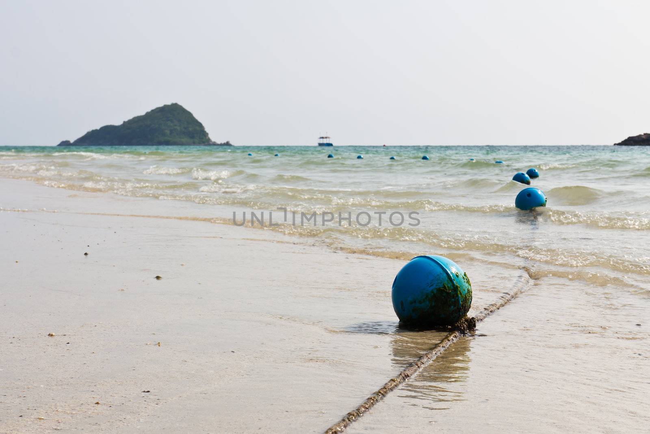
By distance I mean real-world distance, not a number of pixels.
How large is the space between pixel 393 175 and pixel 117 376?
18.7 m

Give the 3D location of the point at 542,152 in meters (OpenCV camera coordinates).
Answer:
(19.31, -5.73, 53.78)

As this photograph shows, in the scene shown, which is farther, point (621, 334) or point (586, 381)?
point (621, 334)

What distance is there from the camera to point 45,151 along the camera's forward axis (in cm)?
7419

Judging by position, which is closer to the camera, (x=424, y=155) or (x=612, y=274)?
(x=612, y=274)

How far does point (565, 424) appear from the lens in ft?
8.98

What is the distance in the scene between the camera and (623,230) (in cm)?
896

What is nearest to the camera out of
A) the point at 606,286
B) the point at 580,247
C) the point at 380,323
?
the point at 380,323

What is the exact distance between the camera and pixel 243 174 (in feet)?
72.8

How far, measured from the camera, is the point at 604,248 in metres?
7.41

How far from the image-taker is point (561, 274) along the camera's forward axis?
6379 millimetres

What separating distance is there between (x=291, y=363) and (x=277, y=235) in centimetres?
575

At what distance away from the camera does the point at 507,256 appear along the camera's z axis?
739 centimetres

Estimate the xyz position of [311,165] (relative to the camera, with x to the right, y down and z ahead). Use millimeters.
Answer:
(-632, -2378, 28156)

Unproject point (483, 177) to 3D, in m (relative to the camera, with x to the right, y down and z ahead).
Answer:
(4.75, -1.18, 18.14)

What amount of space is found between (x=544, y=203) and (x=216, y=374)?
9.77 metres

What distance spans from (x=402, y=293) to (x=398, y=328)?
10.3 inches

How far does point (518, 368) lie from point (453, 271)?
1016mm

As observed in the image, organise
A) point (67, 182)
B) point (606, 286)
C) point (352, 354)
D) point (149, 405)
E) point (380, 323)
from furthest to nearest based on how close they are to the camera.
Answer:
point (67, 182) > point (606, 286) > point (380, 323) > point (352, 354) > point (149, 405)

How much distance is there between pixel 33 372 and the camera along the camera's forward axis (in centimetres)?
325

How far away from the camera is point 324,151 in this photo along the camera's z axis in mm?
66500

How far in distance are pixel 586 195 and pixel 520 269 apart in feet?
25.5

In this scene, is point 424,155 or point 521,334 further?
point 424,155
